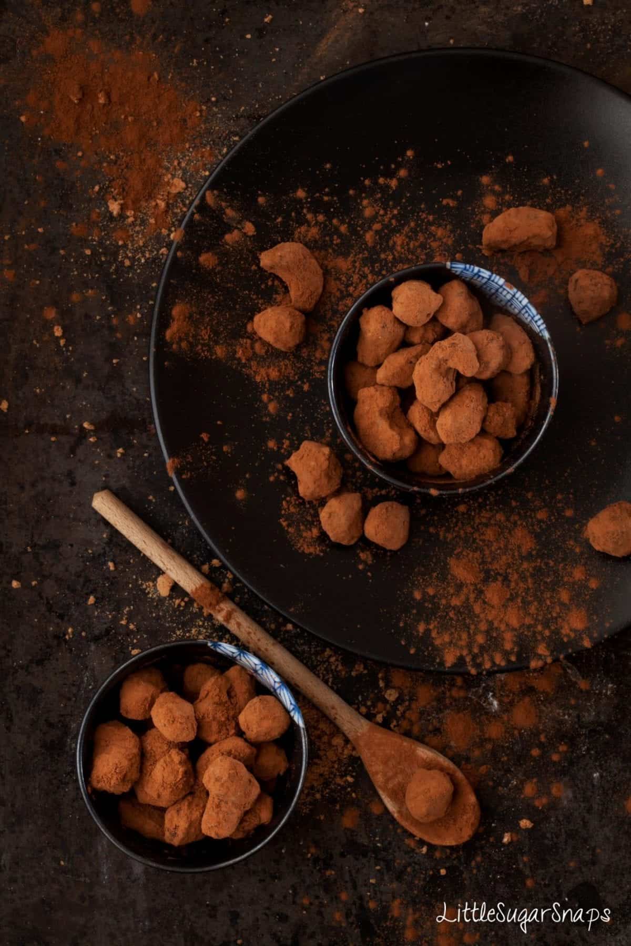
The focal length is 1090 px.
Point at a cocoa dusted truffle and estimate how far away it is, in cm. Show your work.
Position in the image: (227, 795)
Edges: (217, 839), (235, 759)
Size in pixels = √((235 − 217)² + (839 − 759)²) = 82 px
True size ≈ 3.3 cm
Distance = focal length × true size / size in pixels = 1090 × 3.3 / 82 = 43.9 cm
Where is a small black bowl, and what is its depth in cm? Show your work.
Position in the image: (488, 302)
Edges: (338, 425), (545, 328)
Size in pixels = √((545 − 338)² + (425 − 328)²) = 229 px
True size ≈ 9.3 cm
Distance = focal length × true size / size in pixels = 1090 × 9.3 / 229 = 44.3 cm
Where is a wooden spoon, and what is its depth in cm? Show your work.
Position in the image: (362, 733)
Edges: (94, 495), (472, 832)
Size in pixels = √((472 − 94)² + (832 − 495)²) = 506 px
True size ≈ 22.7 cm
Distance = focal length × true size / size in pixels = 1090 × 22.7 / 506 = 48.9 cm
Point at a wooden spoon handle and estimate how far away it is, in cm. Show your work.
Position in the image: (226, 612)
Edges: (94, 495), (360, 729)
Size in pixels = √((360 − 94)² + (729 − 495)²) = 354 px
True size ≈ 15.9 cm
Distance = focal length × true size / size in pixels = 1090 × 15.9 / 354 = 49.0 cm
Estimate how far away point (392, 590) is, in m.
0.46
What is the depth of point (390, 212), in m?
0.47
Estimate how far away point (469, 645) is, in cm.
46.5
